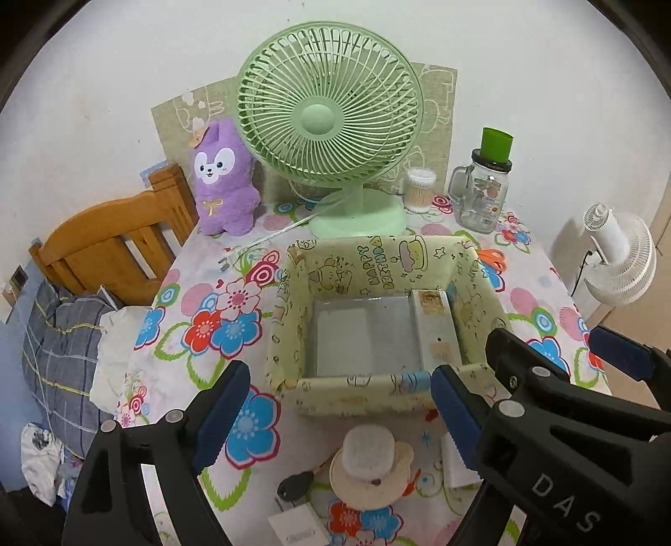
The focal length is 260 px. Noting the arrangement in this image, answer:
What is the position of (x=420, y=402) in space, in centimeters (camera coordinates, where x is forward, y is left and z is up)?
(20.7, -7.3, -9.7)

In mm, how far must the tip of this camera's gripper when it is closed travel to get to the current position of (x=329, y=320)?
144

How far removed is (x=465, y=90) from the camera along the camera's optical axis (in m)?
0.328

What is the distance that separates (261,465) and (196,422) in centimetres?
19.2

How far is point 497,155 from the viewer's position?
0.303m

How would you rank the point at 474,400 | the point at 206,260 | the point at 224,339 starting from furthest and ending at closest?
the point at 206,260, the point at 224,339, the point at 474,400

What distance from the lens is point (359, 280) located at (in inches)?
11.82

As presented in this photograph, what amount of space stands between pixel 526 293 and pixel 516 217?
0.763 ft

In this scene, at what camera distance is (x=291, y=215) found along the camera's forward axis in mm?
481

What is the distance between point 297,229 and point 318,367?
284mm

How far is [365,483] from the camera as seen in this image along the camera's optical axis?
0.614 ft

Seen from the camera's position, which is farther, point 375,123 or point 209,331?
point 209,331

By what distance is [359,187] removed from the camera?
1.286ft

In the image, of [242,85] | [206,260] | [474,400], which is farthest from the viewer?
[206,260]

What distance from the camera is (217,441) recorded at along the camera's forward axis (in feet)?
0.247

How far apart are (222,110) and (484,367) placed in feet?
1.805

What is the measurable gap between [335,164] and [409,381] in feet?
0.771

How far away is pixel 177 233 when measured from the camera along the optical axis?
1.703 ft

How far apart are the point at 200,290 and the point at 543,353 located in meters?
0.509

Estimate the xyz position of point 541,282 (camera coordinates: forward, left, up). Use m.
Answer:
(0.329, -0.336, 0.019)

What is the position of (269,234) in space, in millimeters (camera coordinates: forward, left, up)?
(446, 124, 108)

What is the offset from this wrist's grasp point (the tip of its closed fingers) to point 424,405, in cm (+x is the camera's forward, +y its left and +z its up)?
(8.5, -8.1, -6.9)

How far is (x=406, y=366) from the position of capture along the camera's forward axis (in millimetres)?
263

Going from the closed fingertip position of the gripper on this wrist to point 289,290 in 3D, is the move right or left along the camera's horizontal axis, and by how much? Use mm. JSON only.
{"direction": "left", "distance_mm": 44}

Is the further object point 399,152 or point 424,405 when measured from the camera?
point 399,152

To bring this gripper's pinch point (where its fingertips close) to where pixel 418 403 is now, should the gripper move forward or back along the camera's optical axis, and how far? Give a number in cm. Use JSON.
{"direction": "forward", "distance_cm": 7.6}

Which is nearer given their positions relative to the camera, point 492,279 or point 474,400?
point 474,400
